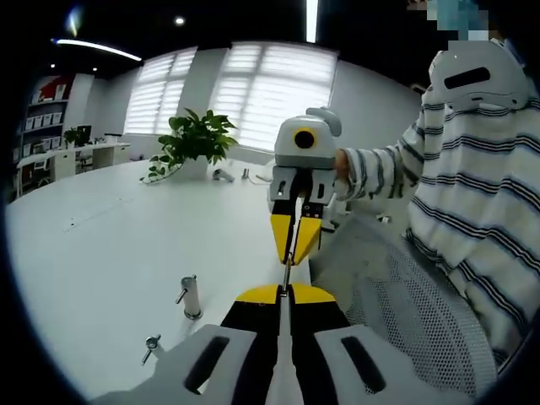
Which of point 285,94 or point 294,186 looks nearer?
point 294,186

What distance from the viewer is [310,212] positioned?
182mm

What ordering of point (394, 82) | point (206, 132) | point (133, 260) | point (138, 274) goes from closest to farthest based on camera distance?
1. point (138, 274)
2. point (133, 260)
3. point (206, 132)
4. point (394, 82)

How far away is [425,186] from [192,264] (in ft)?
1.38

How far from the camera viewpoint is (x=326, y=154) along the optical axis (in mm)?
206

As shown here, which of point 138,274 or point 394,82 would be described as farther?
point 394,82

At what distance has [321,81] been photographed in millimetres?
2082

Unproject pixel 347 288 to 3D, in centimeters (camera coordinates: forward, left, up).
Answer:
(28.4, -11.7, -14.7)

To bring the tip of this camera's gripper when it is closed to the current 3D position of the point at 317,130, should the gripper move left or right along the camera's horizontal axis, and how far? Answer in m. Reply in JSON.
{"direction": "right", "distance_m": 0.037}

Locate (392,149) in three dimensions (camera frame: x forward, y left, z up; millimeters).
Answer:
(334, -249, 128)

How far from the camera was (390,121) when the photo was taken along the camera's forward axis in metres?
2.07

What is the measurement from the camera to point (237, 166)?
1.54m

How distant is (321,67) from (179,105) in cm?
236.9

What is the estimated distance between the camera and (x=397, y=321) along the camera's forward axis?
0.16 meters

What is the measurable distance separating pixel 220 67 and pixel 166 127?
142.0cm

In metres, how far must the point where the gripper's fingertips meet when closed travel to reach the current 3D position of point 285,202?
0.10

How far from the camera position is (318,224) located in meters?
0.17

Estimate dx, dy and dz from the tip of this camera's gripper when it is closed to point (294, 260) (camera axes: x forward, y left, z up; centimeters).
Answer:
(3.7, -0.7, 1.1)

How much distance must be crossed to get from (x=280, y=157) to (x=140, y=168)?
1.04m

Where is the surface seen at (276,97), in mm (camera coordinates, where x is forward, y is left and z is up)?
(2218, 85, 1554)

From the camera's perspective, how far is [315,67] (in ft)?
6.62

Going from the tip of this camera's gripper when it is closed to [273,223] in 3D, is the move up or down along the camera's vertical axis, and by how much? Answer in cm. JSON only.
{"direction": "up", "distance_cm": 4.2}

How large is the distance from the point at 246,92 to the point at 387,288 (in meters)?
2.78

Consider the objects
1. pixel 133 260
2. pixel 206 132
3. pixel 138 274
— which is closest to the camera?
pixel 138 274

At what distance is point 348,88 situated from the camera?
2.03 m

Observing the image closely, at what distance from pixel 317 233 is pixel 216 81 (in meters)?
3.02

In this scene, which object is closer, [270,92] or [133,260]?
[133,260]
